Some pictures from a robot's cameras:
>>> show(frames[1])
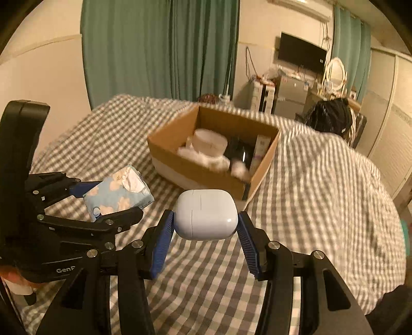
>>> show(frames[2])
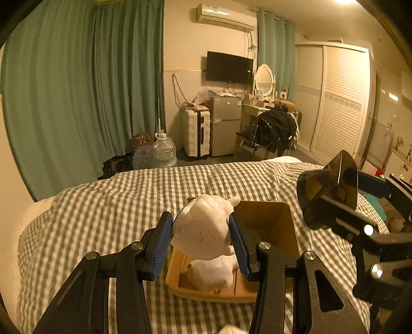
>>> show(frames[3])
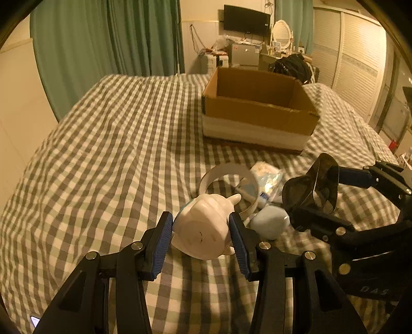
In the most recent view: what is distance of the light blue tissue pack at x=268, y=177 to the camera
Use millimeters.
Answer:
Somewhere near 232 mm.
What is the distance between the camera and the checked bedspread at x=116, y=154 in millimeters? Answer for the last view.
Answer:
Around 212 mm.
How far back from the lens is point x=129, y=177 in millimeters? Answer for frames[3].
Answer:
About 171 mm.
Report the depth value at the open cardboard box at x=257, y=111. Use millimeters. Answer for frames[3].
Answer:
That's 234 mm.
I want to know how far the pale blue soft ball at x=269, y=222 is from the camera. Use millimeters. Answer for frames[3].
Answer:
It's 184 mm away.
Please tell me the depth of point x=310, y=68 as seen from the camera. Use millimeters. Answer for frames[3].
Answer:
The camera is 1000 mm from point x=310, y=68.
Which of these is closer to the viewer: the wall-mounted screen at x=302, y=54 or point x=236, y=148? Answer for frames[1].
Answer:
It's point x=236, y=148.
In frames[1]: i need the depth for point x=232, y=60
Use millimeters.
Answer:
1770 mm from the camera.
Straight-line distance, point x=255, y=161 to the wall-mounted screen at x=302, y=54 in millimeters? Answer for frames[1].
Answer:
Just about 2252 mm.
